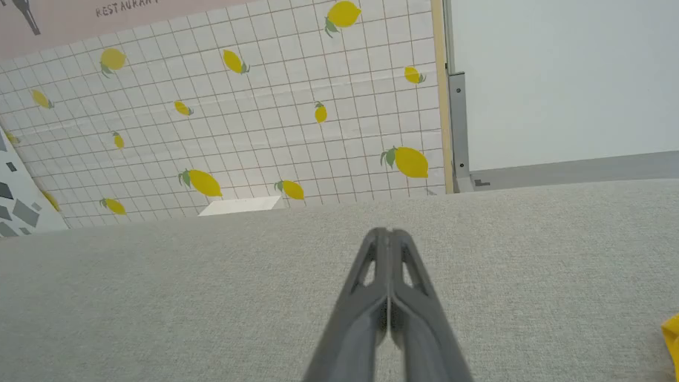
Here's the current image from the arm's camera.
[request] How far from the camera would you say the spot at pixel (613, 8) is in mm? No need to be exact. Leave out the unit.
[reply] 832
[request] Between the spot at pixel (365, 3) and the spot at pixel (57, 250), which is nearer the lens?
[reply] spot at pixel (57, 250)
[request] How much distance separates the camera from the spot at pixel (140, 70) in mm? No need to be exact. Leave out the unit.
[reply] 974
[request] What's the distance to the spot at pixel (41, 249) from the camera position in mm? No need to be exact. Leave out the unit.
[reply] 527
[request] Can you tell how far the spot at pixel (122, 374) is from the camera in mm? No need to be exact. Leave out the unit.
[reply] 269
